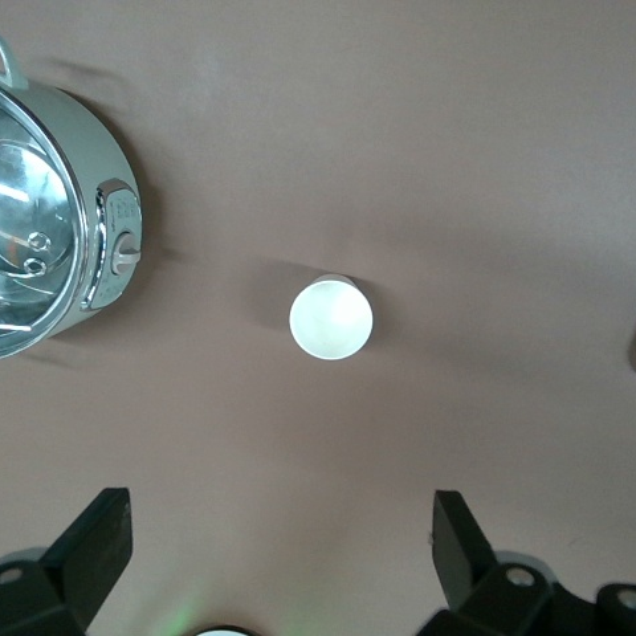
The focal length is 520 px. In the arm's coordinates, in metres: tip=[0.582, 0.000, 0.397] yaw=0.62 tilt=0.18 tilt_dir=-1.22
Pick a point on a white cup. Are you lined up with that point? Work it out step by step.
White cup: pixel (331, 312)
Spot straight below the gripper: (320, 299)
Offset right in the picture ≈ 0.011 m
Offset up in the picture ≈ -0.013 m
Picture right, in the arm's axes = (cos(yaw), sin(yaw)) = (cos(0.62), sin(0.62)) = (0.814, 0.581)
Picture up, in the arm's axes = (-sin(yaw), cos(yaw)) = (-0.581, 0.814)
Move = offset right × picture right + offset up × picture up = 0.011 × (0.814, 0.581) + (-0.013) × (-0.581, 0.814) = (0.017, -0.004) m
New position = tip + move = (0.582, 0.000) + (0.017, -0.004) = (0.599, -0.004) m
Length of the move = √(0.017² + (-0.004)²) = 0.017 m
Lined up (within 0.02 m)? 0.017 < 0.02, so yes
